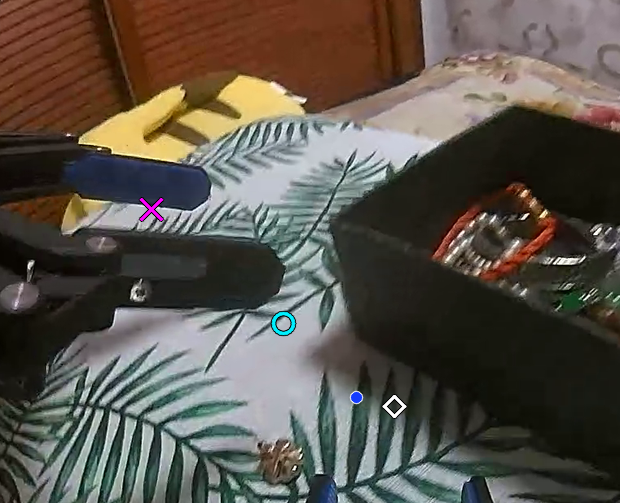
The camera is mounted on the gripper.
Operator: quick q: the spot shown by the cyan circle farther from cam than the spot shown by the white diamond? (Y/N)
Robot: Y.
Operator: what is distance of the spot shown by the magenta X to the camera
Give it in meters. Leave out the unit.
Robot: 0.345
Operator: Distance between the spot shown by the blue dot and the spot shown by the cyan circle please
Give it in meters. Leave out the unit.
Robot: 0.054
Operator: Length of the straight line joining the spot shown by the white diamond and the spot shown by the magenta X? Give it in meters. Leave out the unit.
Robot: 0.244
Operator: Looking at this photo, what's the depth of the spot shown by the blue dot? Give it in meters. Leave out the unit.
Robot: 0.174
